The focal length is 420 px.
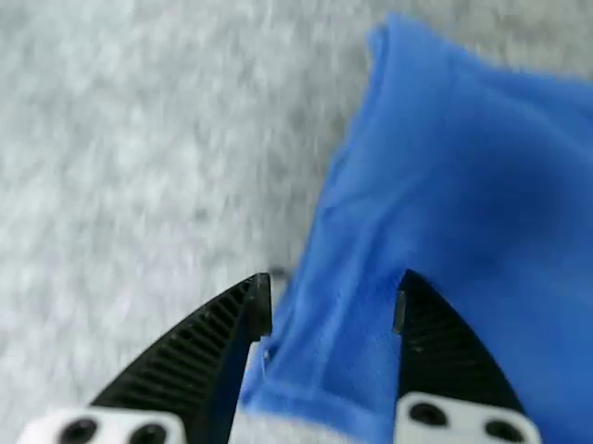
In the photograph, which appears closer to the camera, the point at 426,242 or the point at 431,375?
the point at 431,375

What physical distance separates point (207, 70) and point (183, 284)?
0.207 ft

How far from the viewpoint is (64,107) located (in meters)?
0.109

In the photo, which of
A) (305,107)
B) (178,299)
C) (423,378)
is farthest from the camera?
(178,299)

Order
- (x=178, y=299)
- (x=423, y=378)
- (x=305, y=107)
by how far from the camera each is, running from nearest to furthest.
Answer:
(x=423, y=378) → (x=305, y=107) → (x=178, y=299)

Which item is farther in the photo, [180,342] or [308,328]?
[308,328]

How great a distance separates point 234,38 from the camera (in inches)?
4.01

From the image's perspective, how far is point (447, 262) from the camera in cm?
12.2

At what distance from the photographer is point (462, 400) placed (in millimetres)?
80

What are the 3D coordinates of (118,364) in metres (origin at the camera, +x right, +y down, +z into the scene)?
(-0.056, 0.049, 0.141)

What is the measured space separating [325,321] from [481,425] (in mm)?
58

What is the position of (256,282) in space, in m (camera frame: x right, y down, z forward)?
(-0.009, 0.019, 0.124)

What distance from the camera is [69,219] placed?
0.121 m

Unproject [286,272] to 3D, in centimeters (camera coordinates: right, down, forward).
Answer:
(0.0, 1.7, 12.5)

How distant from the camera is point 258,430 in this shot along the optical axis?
14.8 cm

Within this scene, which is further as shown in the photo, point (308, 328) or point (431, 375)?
point (308, 328)

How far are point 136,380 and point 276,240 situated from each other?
0.174 ft

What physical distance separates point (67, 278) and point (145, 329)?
2.9 centimetres

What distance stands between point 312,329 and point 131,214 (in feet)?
0.207

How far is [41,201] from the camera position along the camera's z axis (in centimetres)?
11.9

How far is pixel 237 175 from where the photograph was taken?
0.116m

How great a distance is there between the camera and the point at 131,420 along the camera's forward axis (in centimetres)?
7.3

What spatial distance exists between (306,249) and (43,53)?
3.31 inches
